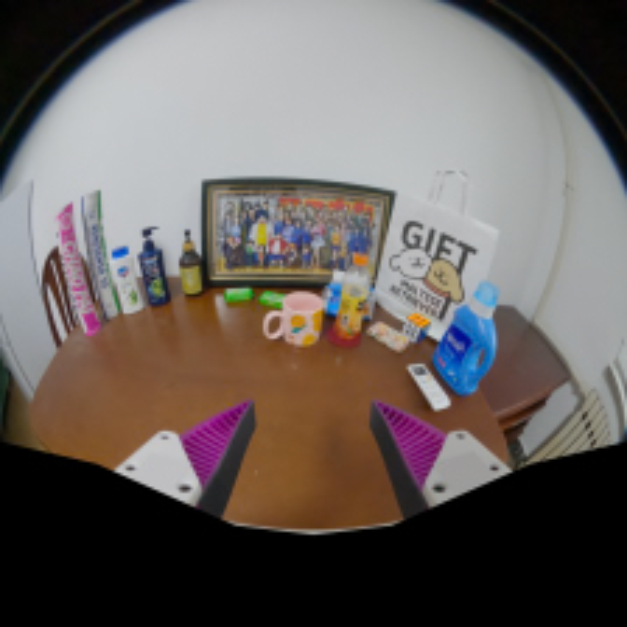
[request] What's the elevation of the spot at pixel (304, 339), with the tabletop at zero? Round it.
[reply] It's 2cm up.
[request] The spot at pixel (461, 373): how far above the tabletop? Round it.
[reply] It's 5cm up.
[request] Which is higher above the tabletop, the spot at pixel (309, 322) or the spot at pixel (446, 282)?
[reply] It's the spot at pixel (446, 282).
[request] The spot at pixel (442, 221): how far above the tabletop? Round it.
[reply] Its height is 32cm.
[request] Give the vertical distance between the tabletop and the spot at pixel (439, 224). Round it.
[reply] It's 31cm up.
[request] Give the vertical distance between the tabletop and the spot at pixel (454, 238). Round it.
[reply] It's 29cm up.
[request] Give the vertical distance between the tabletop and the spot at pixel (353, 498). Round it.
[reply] It's 0cm up.
